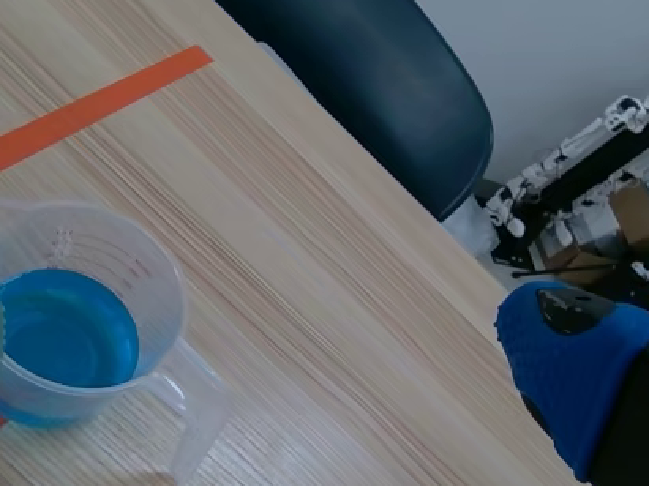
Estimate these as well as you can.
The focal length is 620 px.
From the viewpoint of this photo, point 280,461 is 37.1 cm away.
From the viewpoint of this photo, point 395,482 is 41.0 cm away.
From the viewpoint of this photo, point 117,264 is 31.1 cm away.
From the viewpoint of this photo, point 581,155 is 178.2 cm away.
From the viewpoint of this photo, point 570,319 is 9.5 cm away.
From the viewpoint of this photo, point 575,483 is 51.2 cm away.
